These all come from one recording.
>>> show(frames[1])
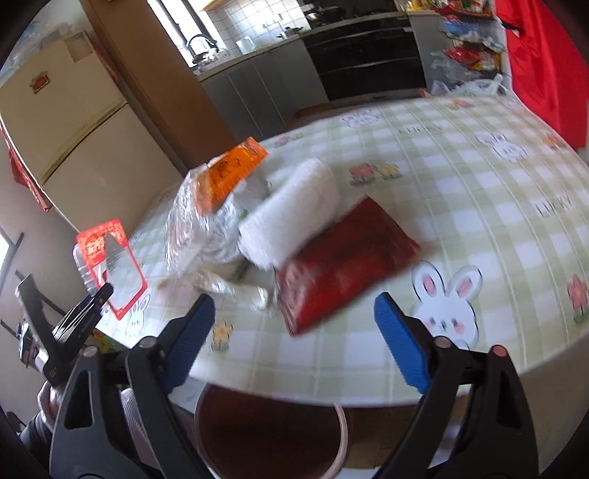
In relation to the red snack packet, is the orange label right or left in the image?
left
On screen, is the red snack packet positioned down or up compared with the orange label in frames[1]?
down
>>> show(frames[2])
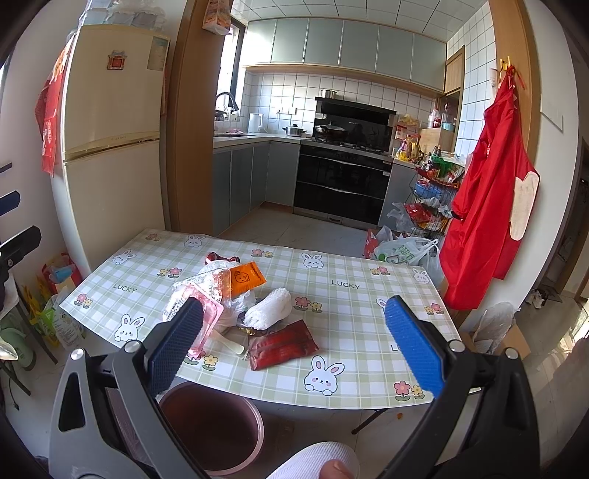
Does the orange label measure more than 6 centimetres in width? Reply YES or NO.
YES
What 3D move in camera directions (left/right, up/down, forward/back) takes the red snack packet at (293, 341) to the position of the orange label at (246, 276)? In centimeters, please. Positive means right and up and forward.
(-11, +13, +6)
